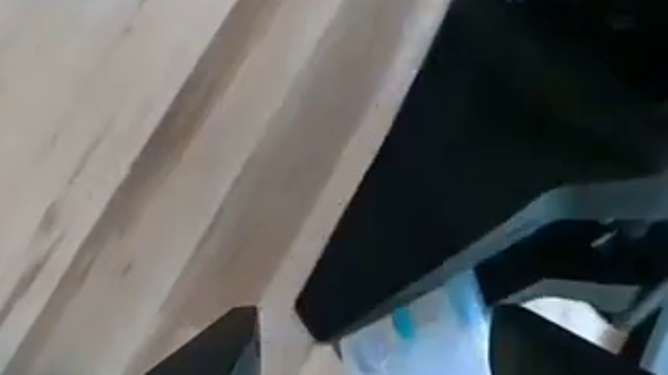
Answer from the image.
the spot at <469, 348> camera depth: 0.13 m
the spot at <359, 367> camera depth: 0.14 m
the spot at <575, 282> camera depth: 0.16 m
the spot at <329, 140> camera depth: 0.33 m
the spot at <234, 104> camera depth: 0.30 m
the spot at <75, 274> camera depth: 0.26 m
